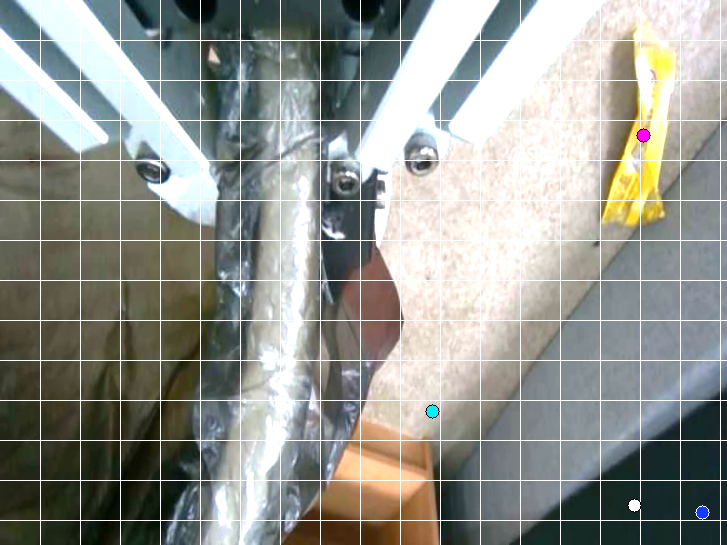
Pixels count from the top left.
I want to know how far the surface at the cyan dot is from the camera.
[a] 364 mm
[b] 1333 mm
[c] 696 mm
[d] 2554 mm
[c]
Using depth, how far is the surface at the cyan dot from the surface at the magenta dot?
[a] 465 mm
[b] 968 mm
[a]
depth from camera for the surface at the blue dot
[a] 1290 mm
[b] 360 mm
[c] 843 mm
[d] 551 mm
[b]
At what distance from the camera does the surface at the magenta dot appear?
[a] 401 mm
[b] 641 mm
[a]
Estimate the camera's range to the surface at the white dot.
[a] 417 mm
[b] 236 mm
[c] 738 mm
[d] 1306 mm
[a]
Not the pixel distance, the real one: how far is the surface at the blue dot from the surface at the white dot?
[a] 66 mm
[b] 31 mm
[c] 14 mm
[a]
